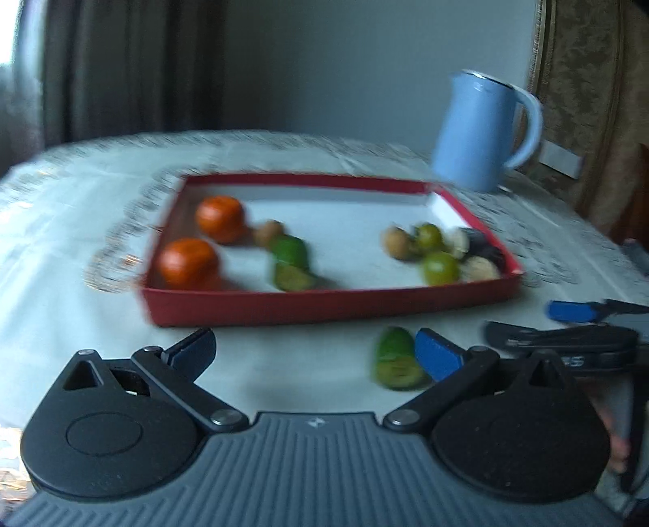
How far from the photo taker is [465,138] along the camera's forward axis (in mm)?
493

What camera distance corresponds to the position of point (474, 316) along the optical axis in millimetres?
228

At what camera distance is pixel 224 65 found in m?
1.087

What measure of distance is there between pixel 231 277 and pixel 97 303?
10.9 cm

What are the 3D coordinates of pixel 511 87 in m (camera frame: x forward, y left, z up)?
(0.417, -0.367, 0.321)

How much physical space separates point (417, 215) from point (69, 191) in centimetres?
48.3

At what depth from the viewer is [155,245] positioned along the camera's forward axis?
0.197 metres

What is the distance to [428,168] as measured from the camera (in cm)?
57.4

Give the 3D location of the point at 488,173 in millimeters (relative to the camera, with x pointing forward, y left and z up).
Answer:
(504, -332, 162)

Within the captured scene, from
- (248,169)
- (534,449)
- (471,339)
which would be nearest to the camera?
(534,449)

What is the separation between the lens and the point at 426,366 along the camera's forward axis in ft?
0.403

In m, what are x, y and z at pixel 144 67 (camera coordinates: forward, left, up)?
(0.701, 0.544, 0.600)

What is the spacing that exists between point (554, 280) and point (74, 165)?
76.8 centimetres

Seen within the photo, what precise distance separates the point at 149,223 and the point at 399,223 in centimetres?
27.6

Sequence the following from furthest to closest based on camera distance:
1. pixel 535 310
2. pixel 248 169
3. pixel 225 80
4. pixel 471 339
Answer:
pixel 225 80 > pixel 248 169 > pixel 535 310 > pixel 471 339

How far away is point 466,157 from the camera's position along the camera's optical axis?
504mm

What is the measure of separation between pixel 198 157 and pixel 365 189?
0.283m

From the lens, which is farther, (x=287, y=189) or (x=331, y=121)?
(x=331, y=121)

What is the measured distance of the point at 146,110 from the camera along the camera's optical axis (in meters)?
0.793

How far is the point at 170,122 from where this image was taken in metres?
1.023

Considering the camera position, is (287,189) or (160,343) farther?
(287,189)

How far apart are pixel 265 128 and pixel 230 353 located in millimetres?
1227

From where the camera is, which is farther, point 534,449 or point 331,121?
point 331,121
